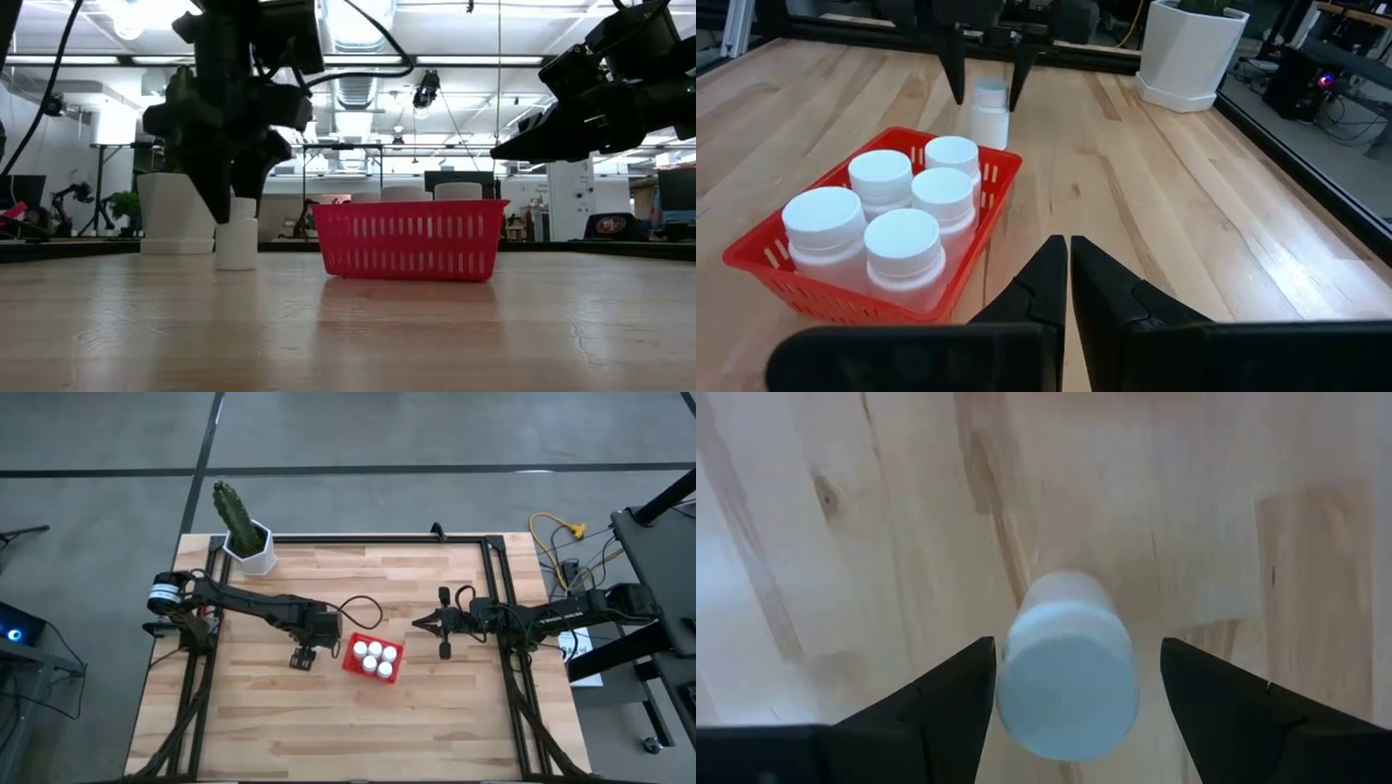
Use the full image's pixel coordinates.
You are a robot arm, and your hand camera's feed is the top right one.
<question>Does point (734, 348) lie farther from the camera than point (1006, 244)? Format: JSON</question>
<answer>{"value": false}</answer>
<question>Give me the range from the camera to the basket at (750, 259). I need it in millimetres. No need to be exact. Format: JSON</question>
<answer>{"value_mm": 176}</answer>
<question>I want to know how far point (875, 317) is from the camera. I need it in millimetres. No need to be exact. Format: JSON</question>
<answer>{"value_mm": 172}</answer>
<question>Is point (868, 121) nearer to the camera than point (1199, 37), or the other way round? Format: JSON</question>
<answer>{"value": "point (868, 121)"}</answer>
